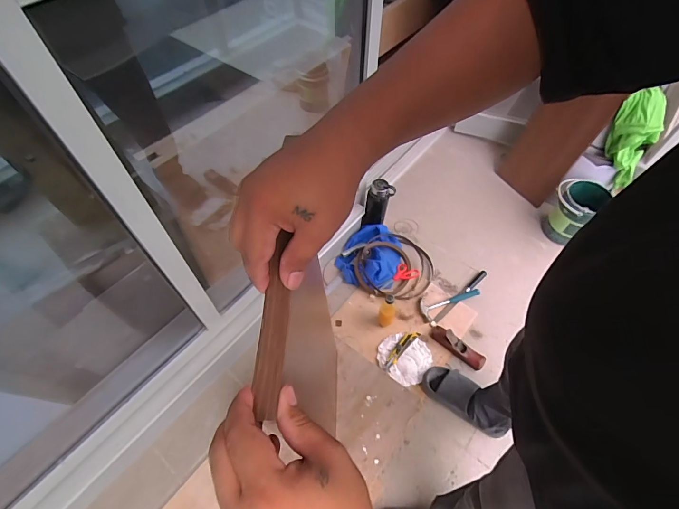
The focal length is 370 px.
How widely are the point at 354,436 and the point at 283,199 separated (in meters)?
0.73

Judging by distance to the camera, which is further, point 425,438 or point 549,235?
point 549,235

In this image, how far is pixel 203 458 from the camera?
3.562ft

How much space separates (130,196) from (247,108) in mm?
1108

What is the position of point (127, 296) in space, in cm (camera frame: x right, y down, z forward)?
(-63.9, 12.6, 109.9)

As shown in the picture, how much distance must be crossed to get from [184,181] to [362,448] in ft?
4.20

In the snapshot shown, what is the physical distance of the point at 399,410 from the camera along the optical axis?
0.86 m

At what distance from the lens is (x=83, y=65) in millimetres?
1268

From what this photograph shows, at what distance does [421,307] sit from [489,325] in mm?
241

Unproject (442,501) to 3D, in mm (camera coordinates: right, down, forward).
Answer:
(261, 626, 924)

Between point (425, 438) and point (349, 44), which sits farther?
point (425, 438)

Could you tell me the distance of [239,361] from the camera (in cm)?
120.3

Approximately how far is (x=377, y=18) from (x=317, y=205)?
1.23 metres

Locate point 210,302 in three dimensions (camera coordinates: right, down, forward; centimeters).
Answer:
(-37.2, 13.9, 105.4)

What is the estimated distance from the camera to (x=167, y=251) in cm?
77.8

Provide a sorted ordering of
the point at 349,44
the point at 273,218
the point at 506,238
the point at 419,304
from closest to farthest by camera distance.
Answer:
1. the point at 273,218
2. the point at 349,44
3. the point at 419,304
4. the point at 506,238

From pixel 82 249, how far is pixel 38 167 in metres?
0.64

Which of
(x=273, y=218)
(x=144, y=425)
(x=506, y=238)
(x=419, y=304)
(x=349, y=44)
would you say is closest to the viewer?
(x=273, y=218)

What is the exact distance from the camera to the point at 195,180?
1.58m

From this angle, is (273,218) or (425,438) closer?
(273,218)

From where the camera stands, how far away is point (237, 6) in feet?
5.53

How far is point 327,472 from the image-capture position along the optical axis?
0.23 meters

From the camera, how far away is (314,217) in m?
0.27
